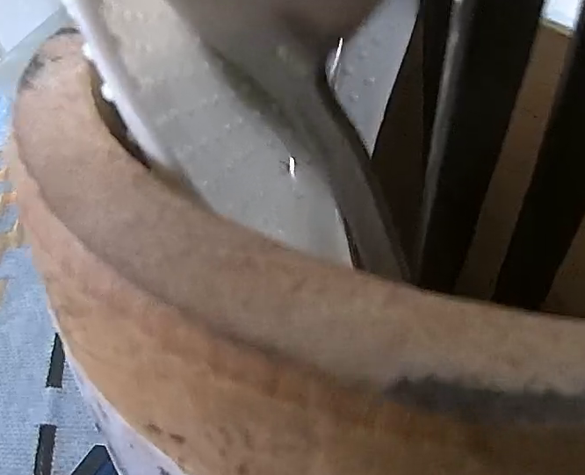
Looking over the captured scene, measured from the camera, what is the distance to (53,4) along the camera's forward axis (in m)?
0.651

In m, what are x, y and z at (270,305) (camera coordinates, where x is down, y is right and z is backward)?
(0.004, -0.001, -0.029)

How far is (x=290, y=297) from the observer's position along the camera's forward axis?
0.097 ft

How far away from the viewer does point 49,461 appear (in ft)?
0.441

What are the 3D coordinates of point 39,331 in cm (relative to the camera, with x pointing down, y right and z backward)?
(3.1, -8.9, -17.3)

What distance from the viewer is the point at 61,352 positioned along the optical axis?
16.6 cm

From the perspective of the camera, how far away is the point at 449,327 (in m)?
0.029

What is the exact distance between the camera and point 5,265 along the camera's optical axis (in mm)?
200

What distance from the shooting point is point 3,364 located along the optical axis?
16.1cm

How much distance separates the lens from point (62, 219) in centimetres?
3.3

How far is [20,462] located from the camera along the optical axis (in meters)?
0.133

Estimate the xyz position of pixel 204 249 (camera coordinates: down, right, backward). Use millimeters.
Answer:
(1, -5, -32)
